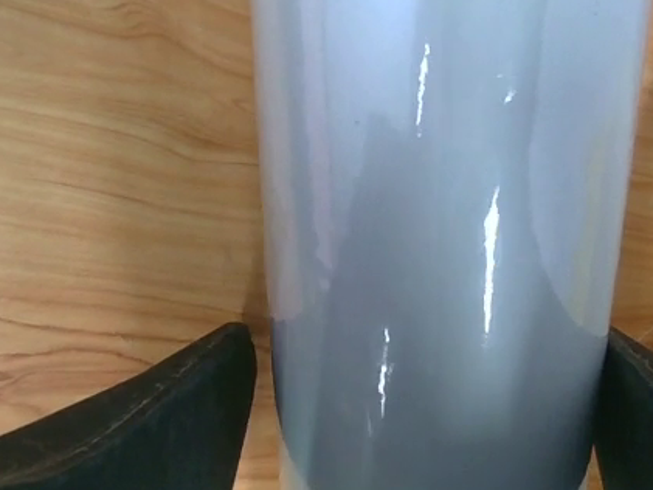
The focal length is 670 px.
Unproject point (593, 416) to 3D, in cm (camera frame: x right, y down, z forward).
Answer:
(5.2, 3.3, 12.3)

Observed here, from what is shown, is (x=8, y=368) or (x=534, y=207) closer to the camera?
(x=534, y=207)

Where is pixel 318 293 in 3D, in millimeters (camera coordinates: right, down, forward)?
(-1, 8, 109)

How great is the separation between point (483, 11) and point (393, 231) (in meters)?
0.033

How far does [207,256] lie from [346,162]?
5.8cm

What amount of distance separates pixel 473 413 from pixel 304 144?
5.1cm

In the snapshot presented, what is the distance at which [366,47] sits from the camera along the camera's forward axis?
0.306 ft

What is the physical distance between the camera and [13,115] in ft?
0.428

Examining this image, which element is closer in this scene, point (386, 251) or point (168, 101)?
point (386, 251)

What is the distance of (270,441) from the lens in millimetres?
168

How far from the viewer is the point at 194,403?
0.377 feet

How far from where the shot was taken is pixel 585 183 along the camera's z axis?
101mm

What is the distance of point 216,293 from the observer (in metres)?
0.152

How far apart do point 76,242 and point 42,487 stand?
0.250 feet

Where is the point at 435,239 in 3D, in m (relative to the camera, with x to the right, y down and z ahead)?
(0.016, -0.001, 0.098)

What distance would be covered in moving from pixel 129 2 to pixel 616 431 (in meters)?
0.119

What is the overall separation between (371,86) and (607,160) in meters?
0.041

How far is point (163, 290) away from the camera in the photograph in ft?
0.486

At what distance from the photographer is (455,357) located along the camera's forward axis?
10.4 centimetres

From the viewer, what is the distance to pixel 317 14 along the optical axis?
96 millimetres

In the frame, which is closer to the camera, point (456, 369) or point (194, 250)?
point (456, 369)
